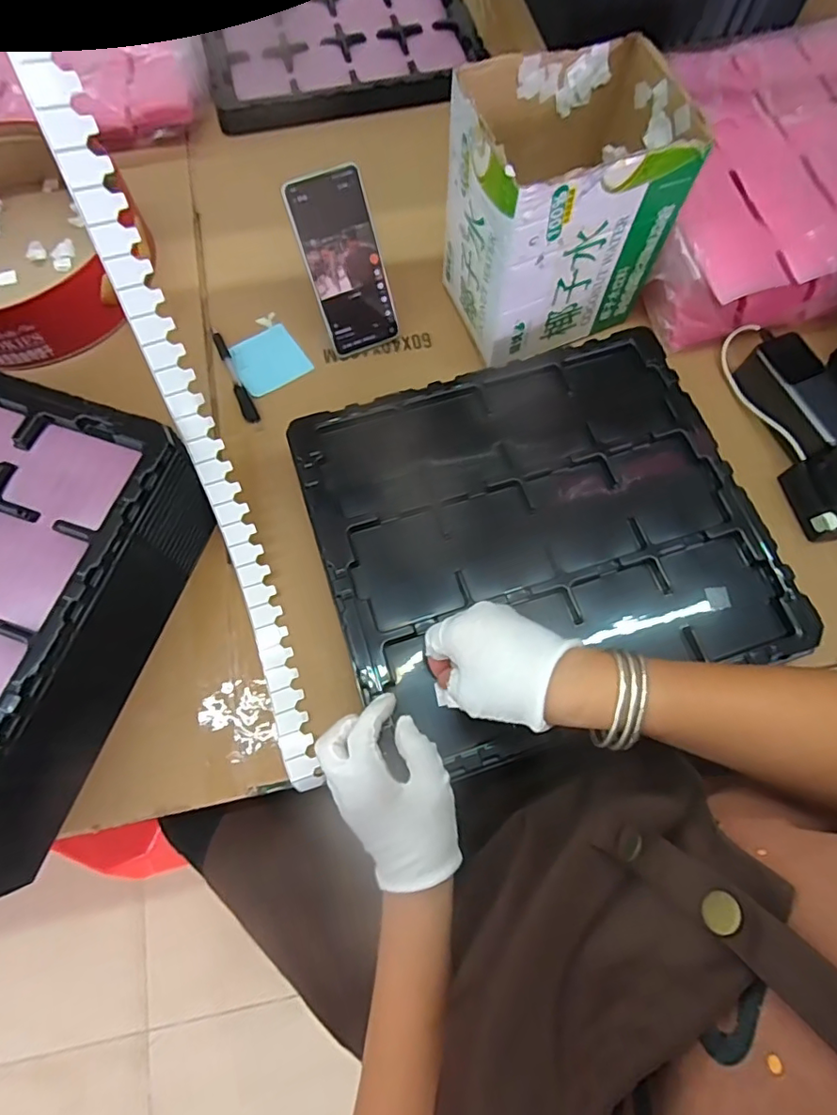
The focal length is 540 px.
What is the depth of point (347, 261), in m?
0.551
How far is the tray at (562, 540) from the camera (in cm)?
47.4
